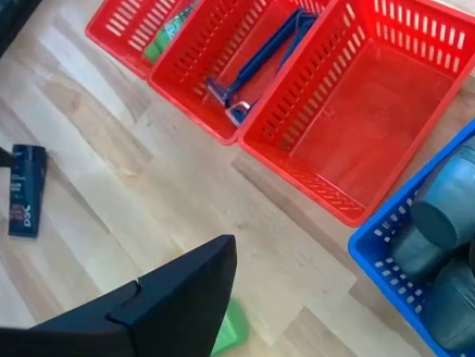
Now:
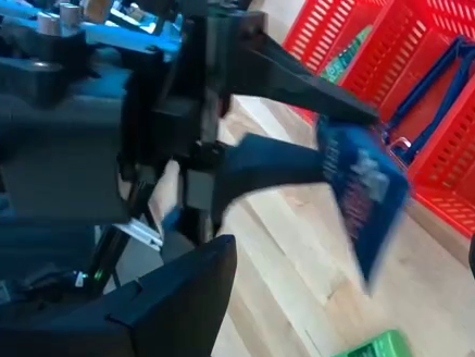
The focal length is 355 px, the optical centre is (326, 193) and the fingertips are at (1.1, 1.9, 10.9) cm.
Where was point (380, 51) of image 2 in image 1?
[221, 12]
